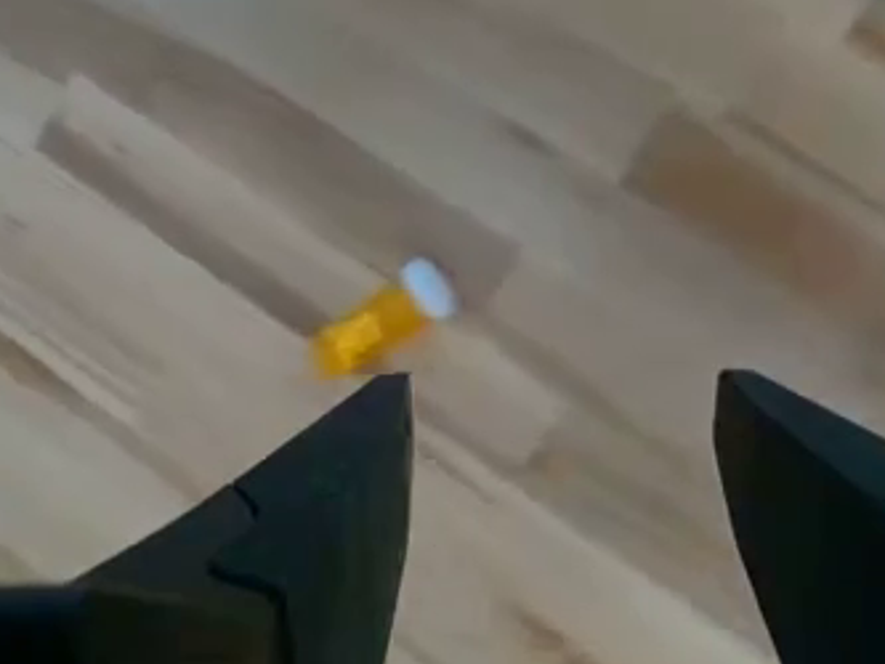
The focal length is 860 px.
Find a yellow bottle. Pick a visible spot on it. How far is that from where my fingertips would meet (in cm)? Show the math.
Where the fingertips would meet: at (578, 405), depth ≈ 10.9 cm
Yellow bottle: at (415, 301), depth ≈ 36.5 cm
Ahead = object depth - fingertip depth = 36.5 - 10.9 = 25.6 cm
Right of the fingertips ≈ -4.4 cm
Down from the fingertips ≈ 0.0 cm
Straight-line distance = √(ahead² + right² + down²) = √(25.6² + (-4.4)² + 0.0²) = 26.0 cm
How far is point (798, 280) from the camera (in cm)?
34.1
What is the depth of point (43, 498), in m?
0.420
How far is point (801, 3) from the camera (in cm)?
33.5
